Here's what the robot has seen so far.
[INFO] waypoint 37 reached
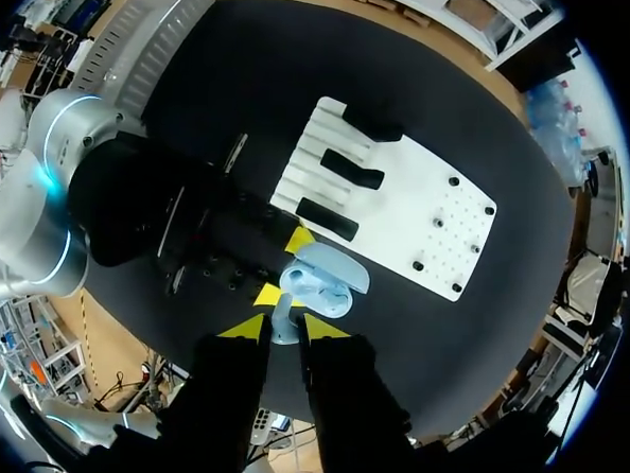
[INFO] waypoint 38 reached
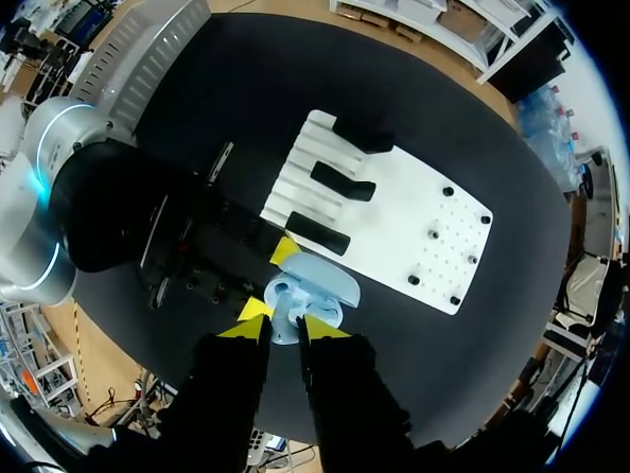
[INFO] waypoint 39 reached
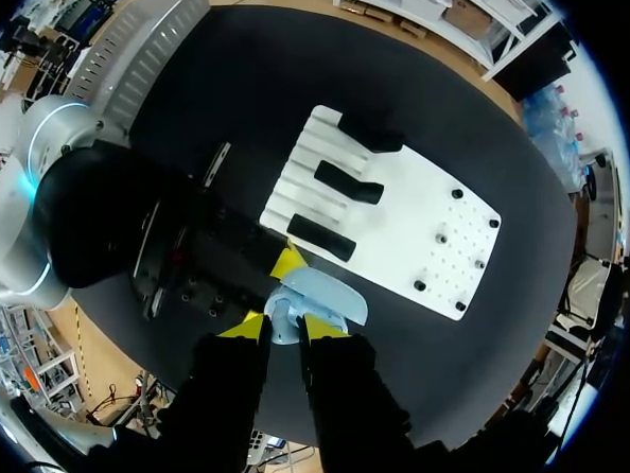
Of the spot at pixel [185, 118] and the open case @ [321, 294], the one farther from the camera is the spot at pixel [185, 118].
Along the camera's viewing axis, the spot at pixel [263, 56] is 22.6 cm out.
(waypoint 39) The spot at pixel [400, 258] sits 24.3 cm from the camera.
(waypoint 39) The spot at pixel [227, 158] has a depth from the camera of 23.8 cm.
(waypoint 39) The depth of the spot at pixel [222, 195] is 24.2 cm.
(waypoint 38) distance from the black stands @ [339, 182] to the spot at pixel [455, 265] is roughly 19.0 cm
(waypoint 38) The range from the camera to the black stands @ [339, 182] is 23.1 cm.
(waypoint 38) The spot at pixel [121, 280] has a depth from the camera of 25.7 cm.
